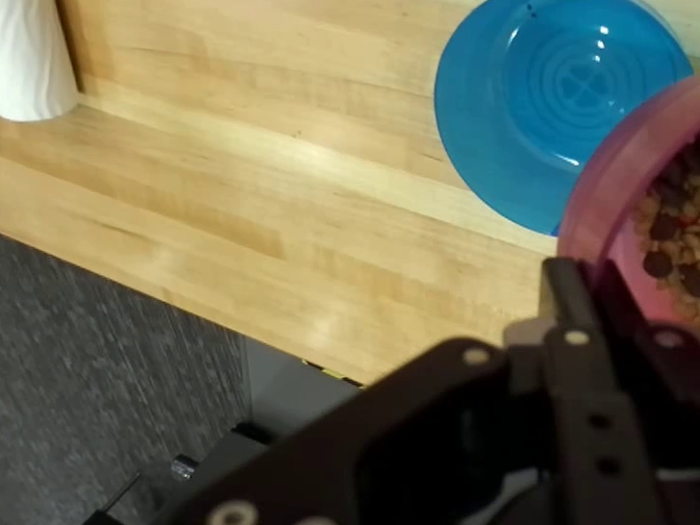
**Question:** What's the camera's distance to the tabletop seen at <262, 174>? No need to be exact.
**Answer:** 19in

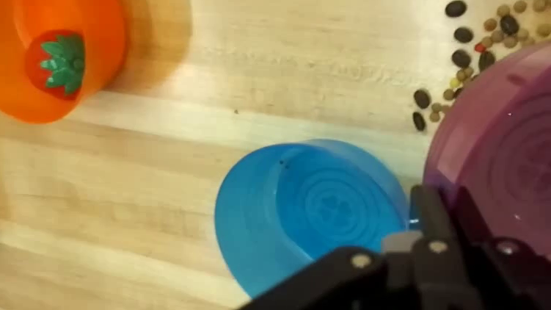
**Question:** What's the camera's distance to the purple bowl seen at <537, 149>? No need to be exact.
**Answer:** 7in

